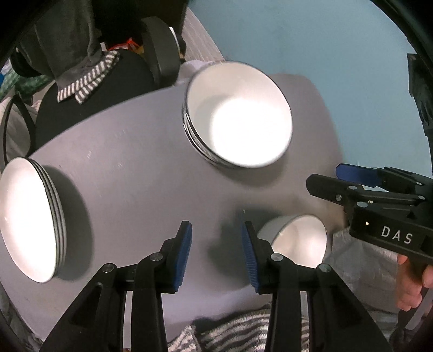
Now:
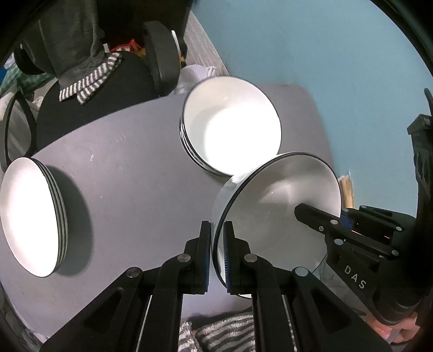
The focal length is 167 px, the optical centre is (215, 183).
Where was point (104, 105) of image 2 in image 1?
[104, 103]
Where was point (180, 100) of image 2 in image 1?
[182, 92]
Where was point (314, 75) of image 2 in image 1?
[318, 66]
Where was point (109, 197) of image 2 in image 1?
[109, 196]
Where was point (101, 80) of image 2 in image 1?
[99, 79]
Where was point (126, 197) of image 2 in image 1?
[127, 195]
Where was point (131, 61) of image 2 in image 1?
[130, 59]
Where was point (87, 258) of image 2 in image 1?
[88, 262]
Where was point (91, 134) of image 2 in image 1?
[89, 130]
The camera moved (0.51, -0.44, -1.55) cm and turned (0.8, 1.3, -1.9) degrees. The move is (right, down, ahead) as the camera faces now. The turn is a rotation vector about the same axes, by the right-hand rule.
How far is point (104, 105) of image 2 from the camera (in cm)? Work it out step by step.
Match in image 1: (104, 103)
Lens distortion: too large to triangulate
Depth by eye: about 37.6 cm
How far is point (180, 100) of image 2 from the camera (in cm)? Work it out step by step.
Match in image 1: (182, 92)
Lens distortion: too large to triangulate
Depth by eye: about 21.7 cm
